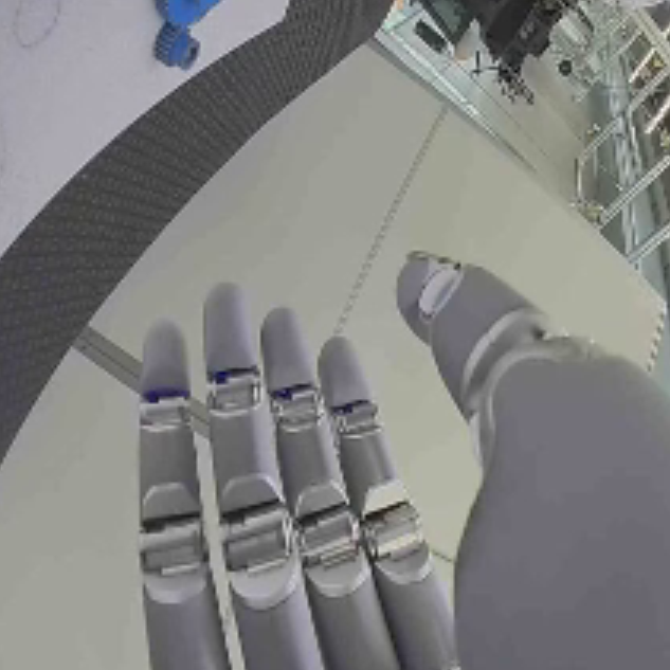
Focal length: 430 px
Which is closer: the surface at (239,255), the surface at (122,185)? Reply in plain English. Should be the surface at (122,185).
what is distance of the surface at (376,109) to the camera
Measure in metres. Reply in plain English. I'd say 1.40 m.
Is the gap between the camera and the surface at (398,207) smaller than 1.9 m? yes
